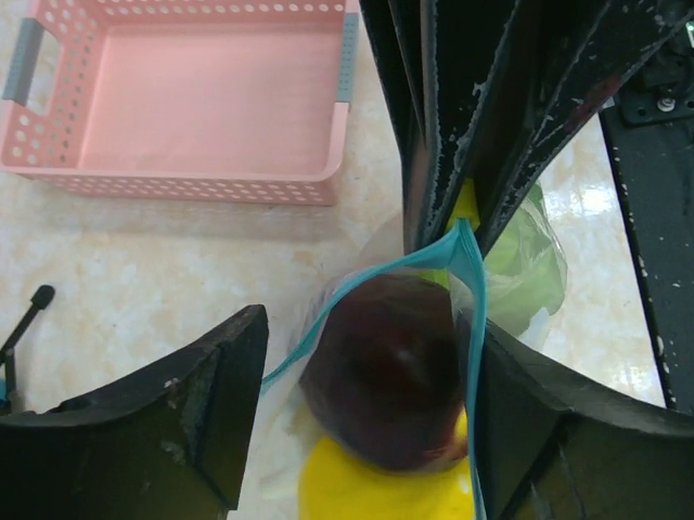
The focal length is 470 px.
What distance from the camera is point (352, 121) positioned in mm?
444

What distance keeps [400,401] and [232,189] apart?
0.30m

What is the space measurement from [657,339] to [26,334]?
1.830 feet

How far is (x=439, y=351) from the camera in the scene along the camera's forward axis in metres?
0.14

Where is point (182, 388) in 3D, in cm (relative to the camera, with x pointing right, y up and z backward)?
(-3.0, -2.3, -8.5)

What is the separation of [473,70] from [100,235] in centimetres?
45.6

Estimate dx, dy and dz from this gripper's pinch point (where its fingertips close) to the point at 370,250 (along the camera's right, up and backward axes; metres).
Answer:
(0.017, 0.027, -0.255)

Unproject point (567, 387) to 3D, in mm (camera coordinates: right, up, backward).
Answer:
(40, -23, -84)

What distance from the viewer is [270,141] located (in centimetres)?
45.1

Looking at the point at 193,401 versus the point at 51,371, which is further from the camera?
the point at 51,371

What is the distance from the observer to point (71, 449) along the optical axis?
0.171 ft

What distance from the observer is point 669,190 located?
15.22 inches

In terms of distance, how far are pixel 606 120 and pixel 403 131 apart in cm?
36.8

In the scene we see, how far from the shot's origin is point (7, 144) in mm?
395

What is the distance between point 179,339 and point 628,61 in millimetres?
412

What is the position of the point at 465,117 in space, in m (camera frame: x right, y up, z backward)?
(0.023, 0.027, -0.089)

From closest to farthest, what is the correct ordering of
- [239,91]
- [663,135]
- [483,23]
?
[483,23] < [663,135] < [239,91]

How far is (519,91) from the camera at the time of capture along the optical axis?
0.09 meters

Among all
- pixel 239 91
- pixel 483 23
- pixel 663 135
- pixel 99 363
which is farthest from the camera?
pixel 239 91

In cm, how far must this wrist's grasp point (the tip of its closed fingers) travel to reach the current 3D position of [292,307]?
27.2

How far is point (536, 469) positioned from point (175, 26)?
0.54 meters

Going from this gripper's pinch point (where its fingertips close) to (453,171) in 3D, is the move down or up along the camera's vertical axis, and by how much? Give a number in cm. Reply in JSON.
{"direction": "up", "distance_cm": 3.8}

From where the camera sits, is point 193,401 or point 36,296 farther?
point 36,296

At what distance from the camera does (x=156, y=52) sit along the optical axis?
489mm

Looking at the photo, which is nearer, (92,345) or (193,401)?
(193,401)

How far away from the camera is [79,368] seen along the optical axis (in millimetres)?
430

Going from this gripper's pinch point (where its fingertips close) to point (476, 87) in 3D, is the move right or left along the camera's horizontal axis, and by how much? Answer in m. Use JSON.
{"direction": "right", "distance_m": 0.020}
